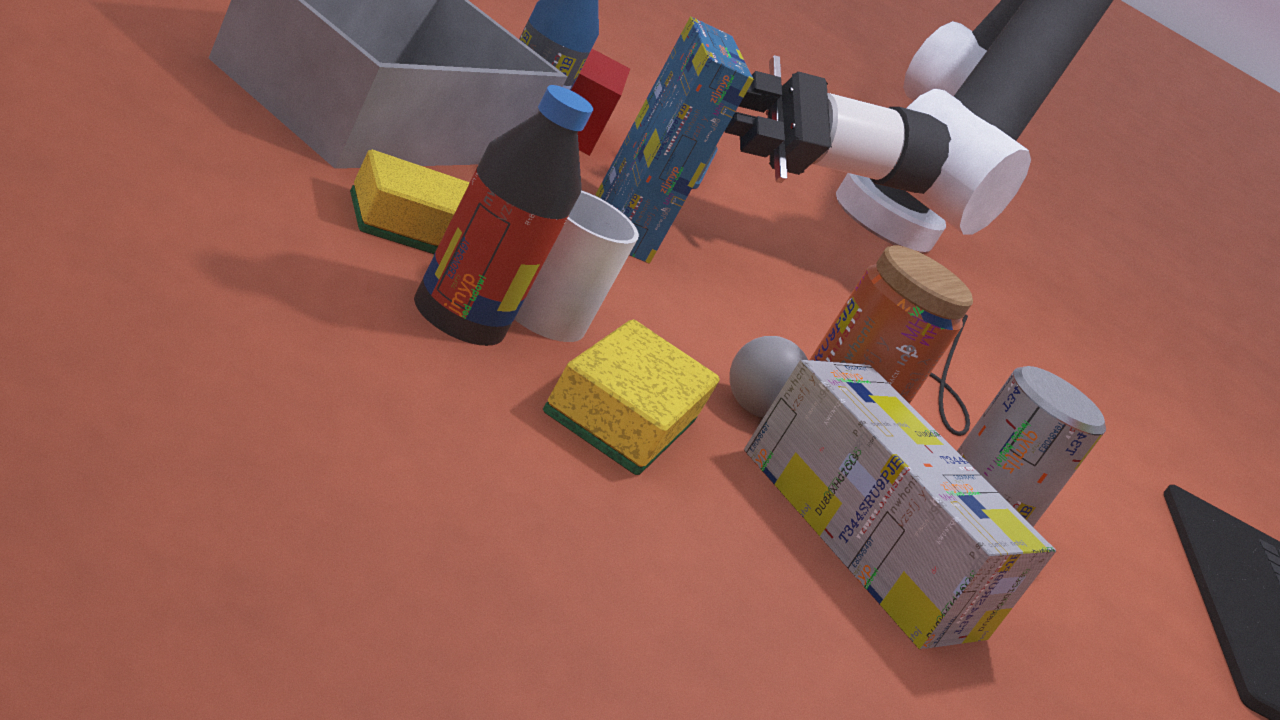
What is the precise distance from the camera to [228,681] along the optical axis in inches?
24.13

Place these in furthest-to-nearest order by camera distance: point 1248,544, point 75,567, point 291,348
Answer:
point 1248,544 → point 291,348 → point 75,567

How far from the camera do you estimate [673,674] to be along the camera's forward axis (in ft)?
2.498

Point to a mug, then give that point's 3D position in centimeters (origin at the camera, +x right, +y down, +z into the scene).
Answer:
[578, 270], at (-4.0, -5.8, 98.1)

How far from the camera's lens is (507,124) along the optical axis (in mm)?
1192

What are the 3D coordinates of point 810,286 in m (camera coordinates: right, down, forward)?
(0.149, -0.064, 1.332)

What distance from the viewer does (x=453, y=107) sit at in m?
1.123

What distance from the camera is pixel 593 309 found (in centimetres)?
100.9

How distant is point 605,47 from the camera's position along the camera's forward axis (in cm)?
165.1

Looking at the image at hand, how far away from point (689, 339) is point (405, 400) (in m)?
0.310

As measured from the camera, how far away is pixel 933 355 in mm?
1038

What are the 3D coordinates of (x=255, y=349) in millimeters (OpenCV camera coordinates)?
(-208, -6, 824)

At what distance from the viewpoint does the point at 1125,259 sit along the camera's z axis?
2.003 m

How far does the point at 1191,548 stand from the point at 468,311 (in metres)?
0.644

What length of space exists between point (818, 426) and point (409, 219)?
0.300 meters

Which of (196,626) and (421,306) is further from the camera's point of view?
(421,306)

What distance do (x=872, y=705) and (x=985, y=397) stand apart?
1.765 feet
